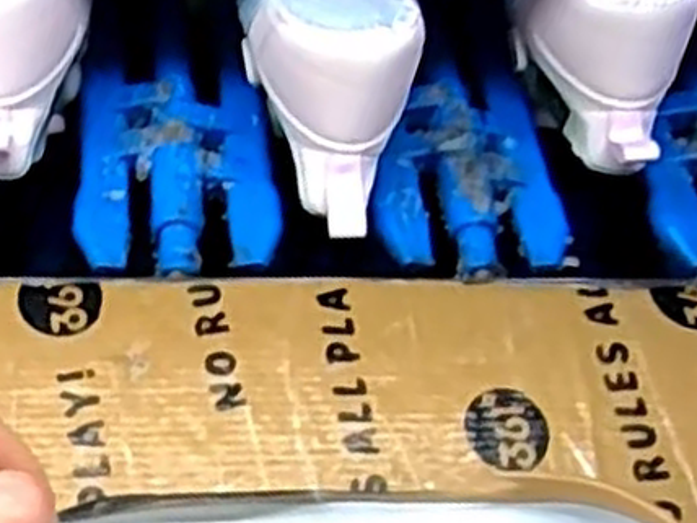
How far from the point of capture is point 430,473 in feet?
1.435

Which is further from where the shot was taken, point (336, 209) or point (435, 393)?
point (336, 209)

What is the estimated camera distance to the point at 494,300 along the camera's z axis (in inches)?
19.01

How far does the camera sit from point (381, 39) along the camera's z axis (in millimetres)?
476

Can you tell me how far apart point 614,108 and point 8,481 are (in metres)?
0.371

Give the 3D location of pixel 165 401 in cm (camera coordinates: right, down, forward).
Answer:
(-6.9, 5.2, 43.1)

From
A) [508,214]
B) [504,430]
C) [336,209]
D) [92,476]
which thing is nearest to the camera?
[92,476]

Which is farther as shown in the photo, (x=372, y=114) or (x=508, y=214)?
(x=508, y=214)

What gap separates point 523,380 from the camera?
1.530 feet

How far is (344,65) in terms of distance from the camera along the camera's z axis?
477mm

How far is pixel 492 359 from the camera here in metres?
0.469

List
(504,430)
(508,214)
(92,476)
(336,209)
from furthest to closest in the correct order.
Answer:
(508,214)
(336,209)
(504,430)
(92,476)

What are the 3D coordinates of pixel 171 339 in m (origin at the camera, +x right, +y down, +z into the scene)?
(-0.068, 0.030, 0.446)

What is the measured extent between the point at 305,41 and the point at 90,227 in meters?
0.128

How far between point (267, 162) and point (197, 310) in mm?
117

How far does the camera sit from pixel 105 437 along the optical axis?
1.379 ft

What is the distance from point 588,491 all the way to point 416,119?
0.233 meters

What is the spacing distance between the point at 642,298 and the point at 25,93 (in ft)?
0.896

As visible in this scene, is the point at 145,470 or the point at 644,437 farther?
the point at 644,437

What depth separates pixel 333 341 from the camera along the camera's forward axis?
0.458m

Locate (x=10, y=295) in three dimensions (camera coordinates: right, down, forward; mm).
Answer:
(-132, 13, 443)

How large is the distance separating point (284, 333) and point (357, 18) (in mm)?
134

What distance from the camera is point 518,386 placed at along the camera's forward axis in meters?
0.465
